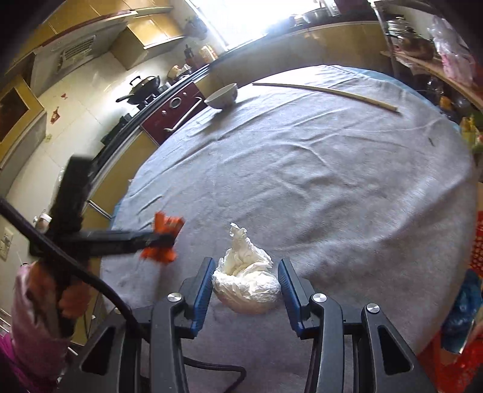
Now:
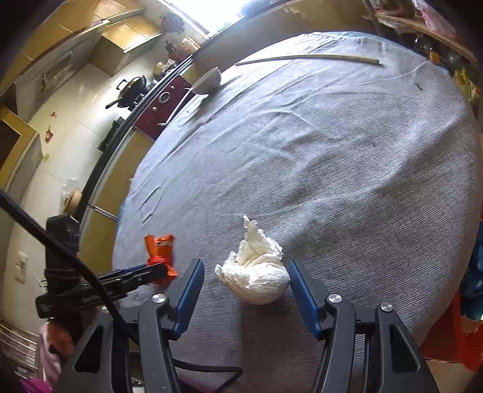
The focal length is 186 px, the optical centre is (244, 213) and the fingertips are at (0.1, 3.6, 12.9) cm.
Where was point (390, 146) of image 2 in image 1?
[399, 200]
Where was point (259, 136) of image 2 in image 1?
[275, 168]
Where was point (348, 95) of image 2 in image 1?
[366, 141]
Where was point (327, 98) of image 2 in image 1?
[345, 141]
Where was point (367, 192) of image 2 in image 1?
[374, 241]
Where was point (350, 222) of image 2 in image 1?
[357, 267]
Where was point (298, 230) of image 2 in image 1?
[309, 269]
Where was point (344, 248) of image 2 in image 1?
[349, 289]
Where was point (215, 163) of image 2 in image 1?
[228, 186]
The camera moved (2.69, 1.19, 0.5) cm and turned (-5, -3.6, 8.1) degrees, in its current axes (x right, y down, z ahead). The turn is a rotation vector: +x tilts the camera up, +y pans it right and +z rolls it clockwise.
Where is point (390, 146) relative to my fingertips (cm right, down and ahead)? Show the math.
Match in image 1: (399, 200)
Lens distortion: too large to triangulate
Depth by eye ≈ 11.2 cm
Right of the camera ≈ 12.2 cm
Down from the camera ≈ -5.6 cm
From the fingertips = (right, down, depth) − fingertips = (12.2, -5.6, 11.2) − (0.1, 3.6, 12.9) = (12.1, -9.2, -1.7) cm
Is that point where the fingertips would close? no
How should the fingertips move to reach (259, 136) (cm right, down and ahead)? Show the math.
Match in image 1: (275, 168)
Lens distortion: small
With the camera's turn undone = (275, 168) rotated by (5, 3.6, -8.1) degrees = (280, 145)
Disparity in x = 280 − 259 = 21 px
Pixels from centre = 280 − 244 = 36 px
Depth = (focal length × move right − pixels from centre × move ahead) ÷ disparity = (186 × 2.69 − 36 × 0.5) ÷ 21 = (500.34 − 18) ÷ 21 = 482.34 ÷ 21 = 23.0 cm
Right of the camera ≈ 1.9 cm
Down from the camera ≈ -10.1 cm
From the fingertips = (right, down, depth) − fingertips = (1.9, -10.1, 23.0) − (0.1, 3.6, 12.9) = (1.8, -13.7, 10.1) cm
Is that point where the fingertips would close? no
